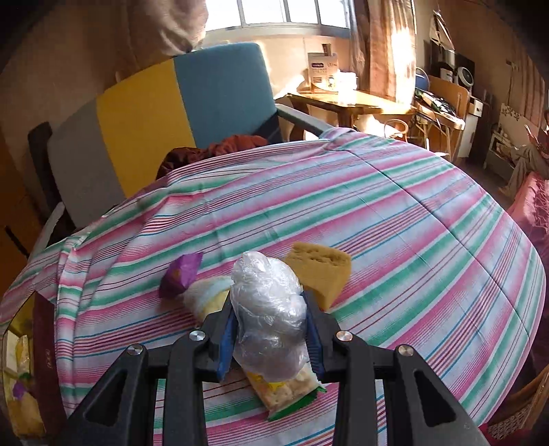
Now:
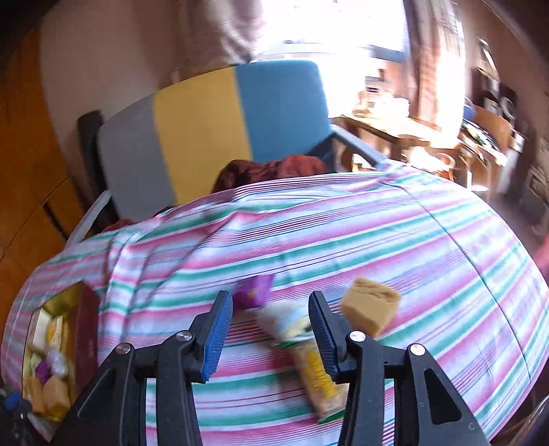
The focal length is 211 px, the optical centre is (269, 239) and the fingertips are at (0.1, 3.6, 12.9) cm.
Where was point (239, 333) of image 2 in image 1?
[173, 321]
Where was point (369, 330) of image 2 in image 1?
[318, 302]
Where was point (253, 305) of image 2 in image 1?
[182, 288]
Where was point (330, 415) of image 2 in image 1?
[282, 409]
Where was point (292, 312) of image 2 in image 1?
[210, 287]
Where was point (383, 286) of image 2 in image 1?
[327, 248]
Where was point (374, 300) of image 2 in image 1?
[317, 265]
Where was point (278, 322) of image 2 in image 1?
[196, 301]
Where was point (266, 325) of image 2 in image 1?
[190, 308]
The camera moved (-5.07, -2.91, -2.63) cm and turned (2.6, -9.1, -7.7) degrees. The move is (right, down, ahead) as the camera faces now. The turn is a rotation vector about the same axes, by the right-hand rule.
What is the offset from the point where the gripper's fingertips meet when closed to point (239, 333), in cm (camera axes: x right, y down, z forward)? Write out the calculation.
Same point in image 1: (173, 321)
Lens distortion: too large to triangulate
Estimated depth: about 25.1 cm
Right of the camera: about -3.9 cm
Down from the camera: about 12.0 cm
From the fingertips = (right, down, depth) - fingertips = (-3.9, 12.0, 25.1) - (0.1, 3.6, 12.9) = (-4.0, 8.4, 12.2) cm
If I closed now, would that point be between the fingertips? no
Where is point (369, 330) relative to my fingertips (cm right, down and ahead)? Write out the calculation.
Same point in image 1: (318, 302)
Lens distortion: too large to triangulate
Estimated depth: about 21.0 cm
Right of the camera: about 11.7 cm
Down from the camera: about 10.6 cm
From the fingertips = (right, down, depth) - fingertips = (11.7, 10.6, 21.0) - (0.1, 3.6, 12.9) = (11.6, 7.0, 8.1) cm
If I closed now, would that point be between the fingertips? no
